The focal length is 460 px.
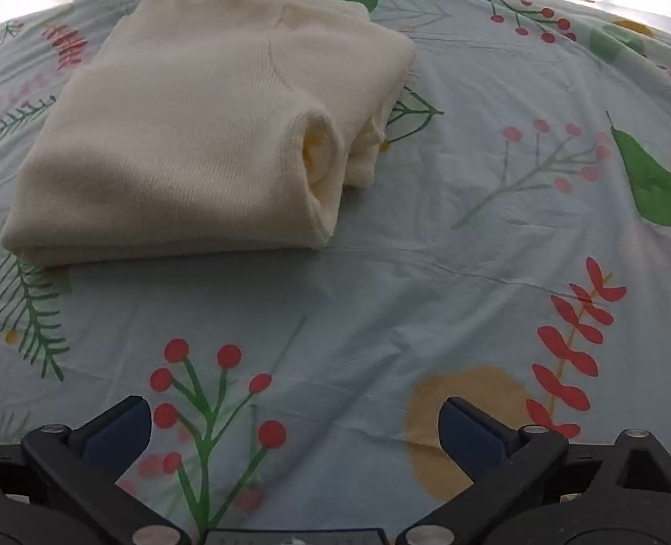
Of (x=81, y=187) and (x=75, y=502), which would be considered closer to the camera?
(x=75, y=502)

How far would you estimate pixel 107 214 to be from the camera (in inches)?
7.92

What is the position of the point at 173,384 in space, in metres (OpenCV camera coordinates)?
(-0.071, 0.049, 0.191)

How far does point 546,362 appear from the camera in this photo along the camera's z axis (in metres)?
0.187

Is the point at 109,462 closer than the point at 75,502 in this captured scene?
No

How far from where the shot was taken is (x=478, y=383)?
183mm

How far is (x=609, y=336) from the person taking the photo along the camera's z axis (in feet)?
0.630

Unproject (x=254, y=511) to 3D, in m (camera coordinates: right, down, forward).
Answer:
(-0.030, 0.092, 0.161)

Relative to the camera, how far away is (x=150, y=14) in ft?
1.094

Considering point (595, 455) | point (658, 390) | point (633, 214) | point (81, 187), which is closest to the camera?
point (595, 455)

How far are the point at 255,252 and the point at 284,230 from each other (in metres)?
0.047

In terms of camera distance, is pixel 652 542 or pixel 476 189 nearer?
pixel 652 542

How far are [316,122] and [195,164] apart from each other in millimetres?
57

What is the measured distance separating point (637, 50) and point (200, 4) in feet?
1.234

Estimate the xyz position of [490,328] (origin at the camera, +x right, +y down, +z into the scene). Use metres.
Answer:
(0.068, 0.024, 0.195)

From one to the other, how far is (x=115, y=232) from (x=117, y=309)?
0.131ft

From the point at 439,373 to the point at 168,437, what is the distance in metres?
0.117

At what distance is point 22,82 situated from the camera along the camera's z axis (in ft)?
1.182

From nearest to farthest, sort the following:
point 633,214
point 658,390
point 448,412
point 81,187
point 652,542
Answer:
point 652,542 < point 448,412 < point 658,390 < point 81,187 < point 633,214

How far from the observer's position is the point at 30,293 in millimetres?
225

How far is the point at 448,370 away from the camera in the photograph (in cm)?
18.7

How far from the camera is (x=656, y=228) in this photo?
21.9 cm
